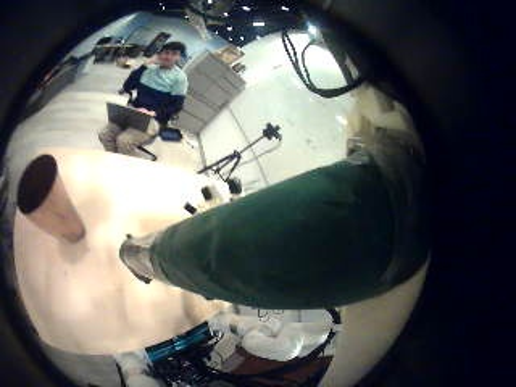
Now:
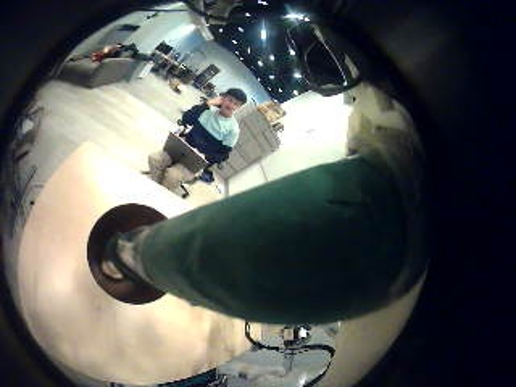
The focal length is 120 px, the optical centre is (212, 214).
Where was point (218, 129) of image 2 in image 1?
[163, 83]
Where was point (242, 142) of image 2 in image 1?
[204, 91]
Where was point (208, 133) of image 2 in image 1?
[154, 89]
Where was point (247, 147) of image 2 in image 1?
[210, 94]
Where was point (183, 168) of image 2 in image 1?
[133, 131]
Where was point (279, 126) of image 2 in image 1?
[240, 66]
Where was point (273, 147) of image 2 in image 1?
[238, 88]
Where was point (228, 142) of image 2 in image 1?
[177, 91]
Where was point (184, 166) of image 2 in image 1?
[133, 128]
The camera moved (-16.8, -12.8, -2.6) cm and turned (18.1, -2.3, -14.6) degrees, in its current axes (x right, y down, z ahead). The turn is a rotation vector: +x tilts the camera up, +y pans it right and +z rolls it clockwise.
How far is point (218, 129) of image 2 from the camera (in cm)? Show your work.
Same point in image 1: (163, 83)
Lens distortion: too large to triangulate
Depth by eye ≈ 92.7 cm
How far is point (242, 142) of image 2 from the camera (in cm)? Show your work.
Same point in image 1: (204, 91)
Lens distortion: too large to triangulate
Depth by eye ≈ 181.5 cm
